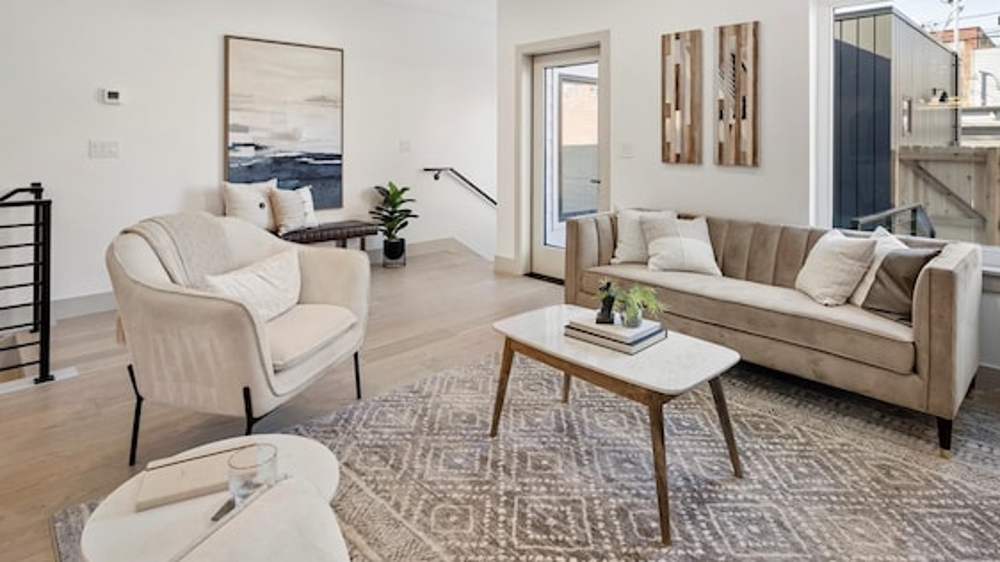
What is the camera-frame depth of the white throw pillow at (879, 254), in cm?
295.3
